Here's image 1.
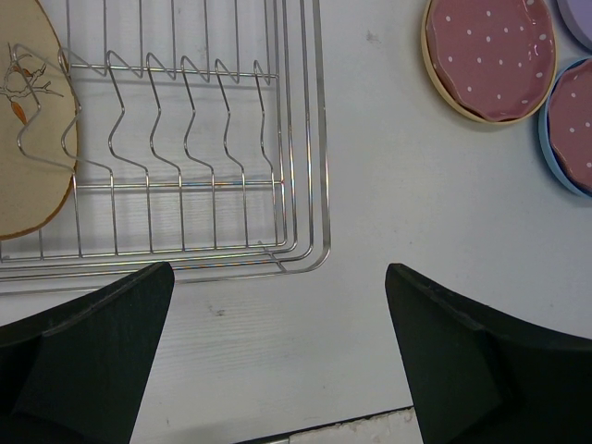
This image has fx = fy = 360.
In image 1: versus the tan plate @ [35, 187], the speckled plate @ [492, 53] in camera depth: farther
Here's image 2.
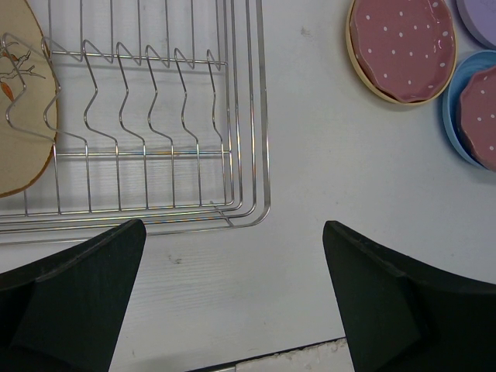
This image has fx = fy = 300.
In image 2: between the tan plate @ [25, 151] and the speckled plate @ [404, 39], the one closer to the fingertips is the tan plate.
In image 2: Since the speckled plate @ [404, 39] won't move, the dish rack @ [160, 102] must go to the right in the image to meet it.
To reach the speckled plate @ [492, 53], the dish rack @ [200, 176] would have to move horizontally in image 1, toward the right.
